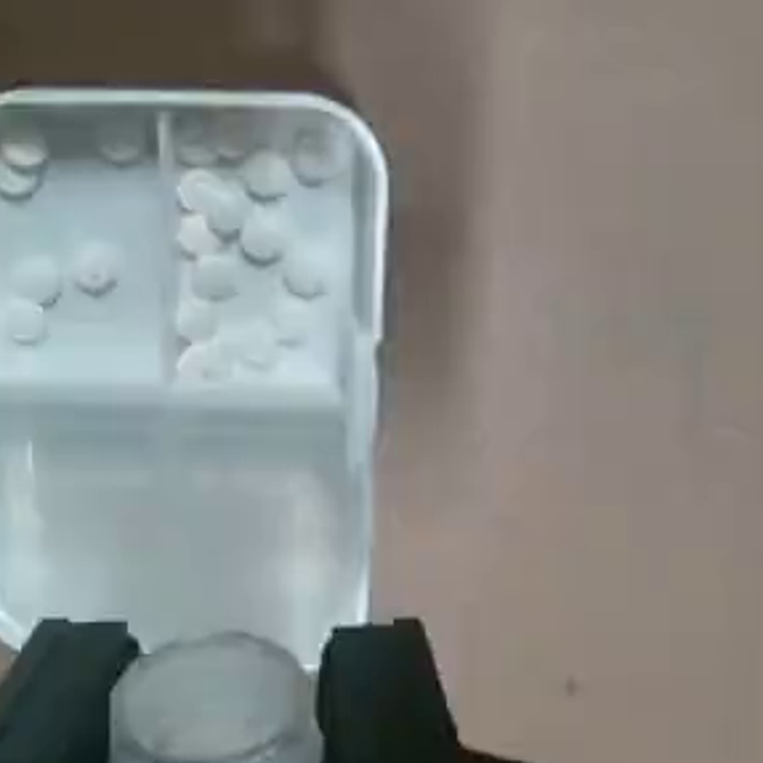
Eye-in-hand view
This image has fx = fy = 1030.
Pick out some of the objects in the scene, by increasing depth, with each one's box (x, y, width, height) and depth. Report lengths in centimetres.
white round pill: [292, 125, 54, 61], 16.8 cm
white round pill: [173, 120, 42, 47], 16.9 cm
white round pill: [98, 117, 51, 48], 17.0 cm
white round pill: [242, 149, 50, 53], 17.2 cm
white round pill: [175, 170, 51, 43], 17.3 cm
white round pill: [202, 183, 48, 56], 17.5 cm
white round pill: [239, 210, 48, 56], 17.7 cm
white round pill: [175, 215, 48, 43], 17.7 cm
white round pill: [282, 247, 45, 51], 17.9 cm
white round pill: [11, 255, 50, 51], 17.9 cm
white round pill: [72, 242, 50, 56], 17.9 cm
white round pill: [191, 255, 48, 45], 17.9 cm
white round pill: [271, 298, 43, 48], 18.1 cm
white round pill: [175, 298, 43, 45], 18.1 cm
white round pill: [3, 298, 45, 48], 18.1 cm
white round pill: [175, 340, 56, 43], 18.2 cm

